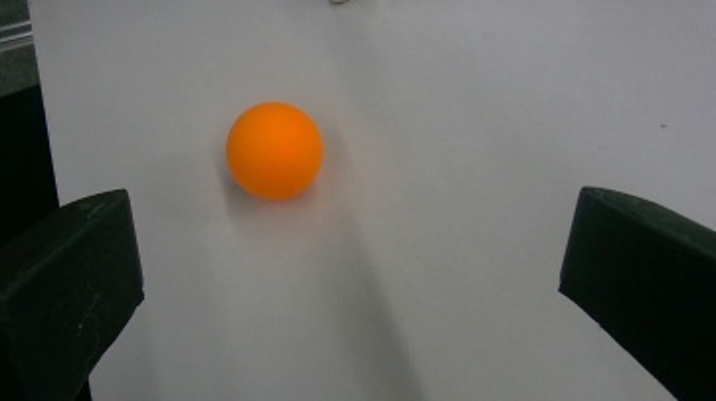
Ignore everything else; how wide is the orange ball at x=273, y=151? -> Around 0.04 m, I'd say.
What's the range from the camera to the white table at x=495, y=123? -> Roughly 0.21 m.
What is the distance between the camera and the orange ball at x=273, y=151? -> About 0.17 m from the camera.
